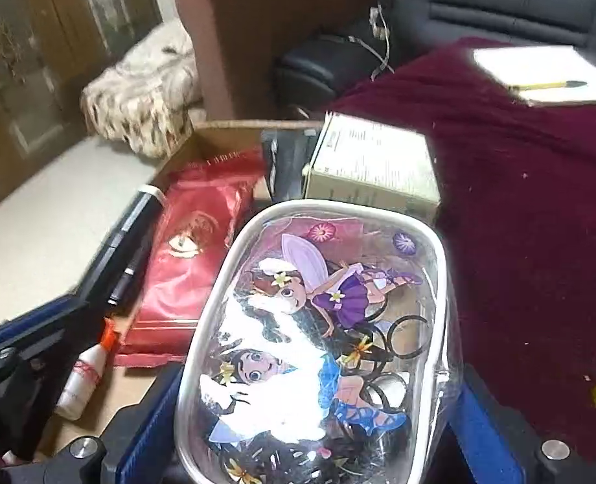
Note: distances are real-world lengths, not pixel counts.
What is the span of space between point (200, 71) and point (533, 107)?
1.196m

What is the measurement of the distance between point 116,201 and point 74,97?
1330 mm

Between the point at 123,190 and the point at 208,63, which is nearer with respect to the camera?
the point at 208,63

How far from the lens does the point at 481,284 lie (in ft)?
0.764

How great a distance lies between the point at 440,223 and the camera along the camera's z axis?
27.8 cm

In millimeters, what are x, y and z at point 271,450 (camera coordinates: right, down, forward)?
(-7, 51, 88)

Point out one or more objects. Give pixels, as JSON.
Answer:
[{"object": "clear fairy-print pouch", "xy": [317, 345]}]

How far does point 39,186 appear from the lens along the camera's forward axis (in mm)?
2307

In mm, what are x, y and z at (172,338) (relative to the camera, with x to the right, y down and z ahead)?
(-71, 54, 212)

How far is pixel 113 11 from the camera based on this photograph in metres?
2.476

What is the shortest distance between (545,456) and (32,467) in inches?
4.44

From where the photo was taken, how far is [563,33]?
0.988 meters

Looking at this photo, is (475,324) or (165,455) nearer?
(165,455)

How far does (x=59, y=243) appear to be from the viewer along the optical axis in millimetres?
1761

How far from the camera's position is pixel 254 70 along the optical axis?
1.293m

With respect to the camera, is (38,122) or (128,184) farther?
(38,122)

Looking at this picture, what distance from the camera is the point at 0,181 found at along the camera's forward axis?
227.0 cm

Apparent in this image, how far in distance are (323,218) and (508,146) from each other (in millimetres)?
293
